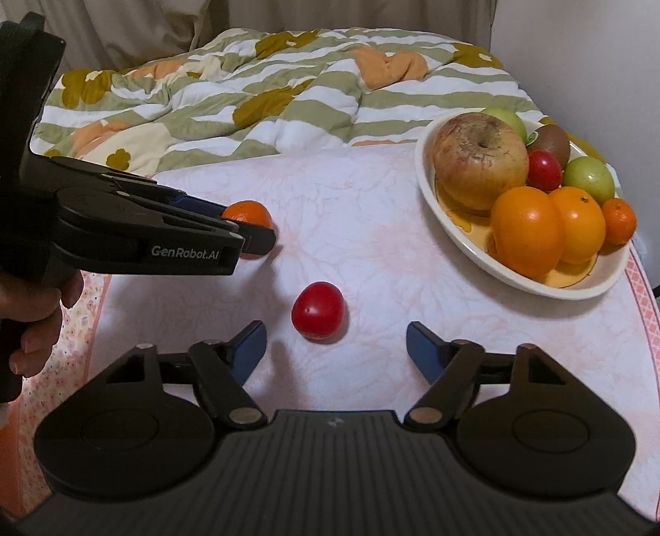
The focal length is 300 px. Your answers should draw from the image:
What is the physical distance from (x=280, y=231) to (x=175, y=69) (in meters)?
0.936

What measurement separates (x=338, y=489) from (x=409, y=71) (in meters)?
0.865

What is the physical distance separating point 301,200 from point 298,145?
1.042 feet

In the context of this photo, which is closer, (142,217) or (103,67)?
(142,217)

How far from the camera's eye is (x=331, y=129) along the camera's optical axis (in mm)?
554

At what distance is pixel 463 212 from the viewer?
0.717ft

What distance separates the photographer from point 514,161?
172 mm

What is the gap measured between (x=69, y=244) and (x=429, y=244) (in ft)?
0.682

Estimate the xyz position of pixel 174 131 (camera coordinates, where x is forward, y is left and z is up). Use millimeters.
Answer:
(605, 370, 283)

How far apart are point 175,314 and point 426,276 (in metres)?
0.177

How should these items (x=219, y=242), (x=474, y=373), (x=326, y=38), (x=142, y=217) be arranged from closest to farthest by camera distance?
(x=474, y=373) → (x=142, y=217) → (x=219, y=242) → (x=326, y=38)

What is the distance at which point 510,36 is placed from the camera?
31.00 inches

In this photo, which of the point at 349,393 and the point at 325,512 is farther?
the point at 349,393

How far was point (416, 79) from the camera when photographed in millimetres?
697

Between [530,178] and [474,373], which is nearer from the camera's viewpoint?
[474,373]

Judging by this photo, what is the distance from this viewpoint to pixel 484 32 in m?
0.921

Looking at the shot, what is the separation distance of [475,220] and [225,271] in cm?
17.9

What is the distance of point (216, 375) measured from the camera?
0.074 m

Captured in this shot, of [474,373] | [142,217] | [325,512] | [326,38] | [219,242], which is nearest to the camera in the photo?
[325,512]

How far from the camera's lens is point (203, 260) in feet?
0.387

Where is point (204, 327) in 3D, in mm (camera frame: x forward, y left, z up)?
(190, 87, -49)

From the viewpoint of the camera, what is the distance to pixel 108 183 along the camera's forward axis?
134 mm

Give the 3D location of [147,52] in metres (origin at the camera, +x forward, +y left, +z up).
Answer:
(0.915, 0.793, 0.855)
